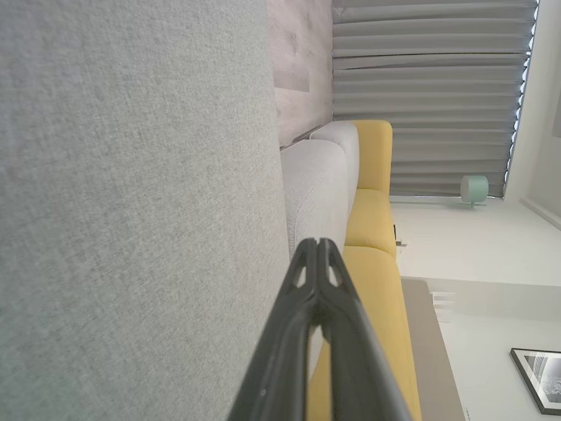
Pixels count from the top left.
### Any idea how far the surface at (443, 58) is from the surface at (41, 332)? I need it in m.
3.78 m

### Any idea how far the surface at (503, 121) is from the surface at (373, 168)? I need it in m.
1.70 m

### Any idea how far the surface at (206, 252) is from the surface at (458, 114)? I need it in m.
3.72 m

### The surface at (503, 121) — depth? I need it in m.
3.05 m

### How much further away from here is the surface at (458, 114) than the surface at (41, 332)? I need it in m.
3.04 m

